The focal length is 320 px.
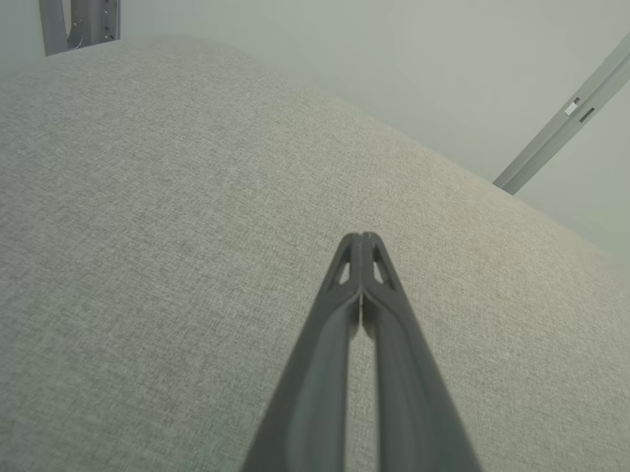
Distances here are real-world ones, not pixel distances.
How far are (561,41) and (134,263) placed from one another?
759 mm

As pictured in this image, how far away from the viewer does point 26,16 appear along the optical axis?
0.56m

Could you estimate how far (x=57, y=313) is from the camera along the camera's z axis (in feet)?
0.48

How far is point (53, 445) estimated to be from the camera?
12.3 centimetres

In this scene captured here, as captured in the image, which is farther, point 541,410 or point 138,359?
point 541,410

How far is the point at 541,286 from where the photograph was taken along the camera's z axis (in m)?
0.28

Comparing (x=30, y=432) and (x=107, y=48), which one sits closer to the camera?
(x=30, y=432)

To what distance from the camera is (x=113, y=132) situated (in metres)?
0.23

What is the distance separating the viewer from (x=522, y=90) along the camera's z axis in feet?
1.96

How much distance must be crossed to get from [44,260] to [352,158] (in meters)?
0.24

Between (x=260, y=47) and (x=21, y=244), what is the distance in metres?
0.67

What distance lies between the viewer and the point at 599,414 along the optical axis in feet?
0.67

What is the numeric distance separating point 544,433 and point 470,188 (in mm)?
265

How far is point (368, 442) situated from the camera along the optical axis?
15.6cm

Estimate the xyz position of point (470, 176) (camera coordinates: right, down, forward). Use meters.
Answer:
(0.212, -0.082, 0.413)

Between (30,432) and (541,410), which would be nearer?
(30,432)

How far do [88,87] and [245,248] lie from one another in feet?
0.61

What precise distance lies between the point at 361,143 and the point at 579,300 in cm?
27.1

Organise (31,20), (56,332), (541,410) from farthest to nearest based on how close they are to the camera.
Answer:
(31,20) > (541,410) > (56,332)

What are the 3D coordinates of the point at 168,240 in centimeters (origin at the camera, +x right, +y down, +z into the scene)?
(-8.0, 0.2, 18.5)

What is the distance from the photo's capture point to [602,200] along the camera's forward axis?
0.69 metres

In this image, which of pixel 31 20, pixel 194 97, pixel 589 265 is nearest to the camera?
pixel 194 97

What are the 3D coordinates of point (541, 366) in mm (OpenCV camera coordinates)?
(163, 95, 213)
